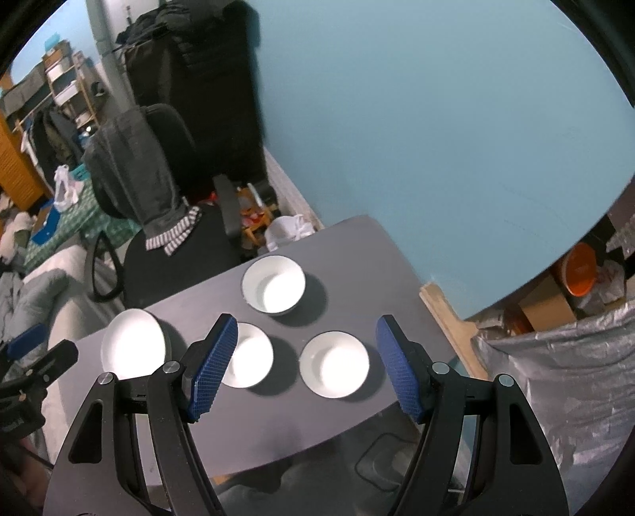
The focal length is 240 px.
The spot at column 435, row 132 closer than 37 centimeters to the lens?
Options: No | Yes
Yes
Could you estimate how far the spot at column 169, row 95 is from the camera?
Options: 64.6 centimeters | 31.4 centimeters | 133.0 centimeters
64.6 centimeters
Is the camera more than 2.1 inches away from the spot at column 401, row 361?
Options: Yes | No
Yes
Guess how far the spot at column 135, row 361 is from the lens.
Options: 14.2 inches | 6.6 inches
14.2 inches
